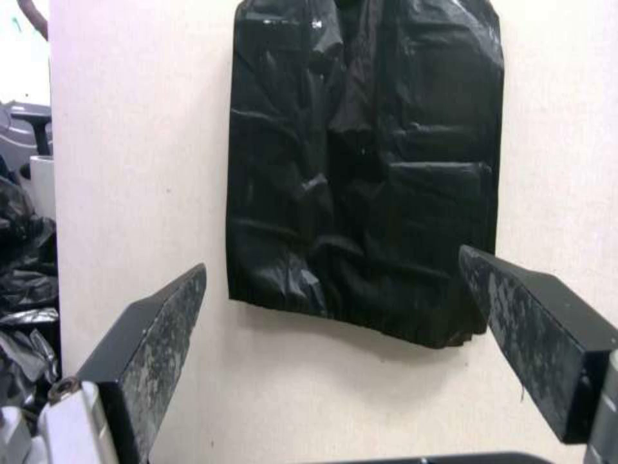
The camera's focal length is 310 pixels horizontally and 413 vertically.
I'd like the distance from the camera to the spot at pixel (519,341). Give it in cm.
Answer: ~9.4cm
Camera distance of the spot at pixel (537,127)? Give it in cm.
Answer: ~36.0cm
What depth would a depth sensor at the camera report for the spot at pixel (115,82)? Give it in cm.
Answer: ~53.5cm
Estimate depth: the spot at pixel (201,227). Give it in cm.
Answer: ~51.1cm
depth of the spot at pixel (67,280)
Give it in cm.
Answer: ~62.1cm
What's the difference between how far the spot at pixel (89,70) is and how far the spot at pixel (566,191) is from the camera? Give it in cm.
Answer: ~19.3cm
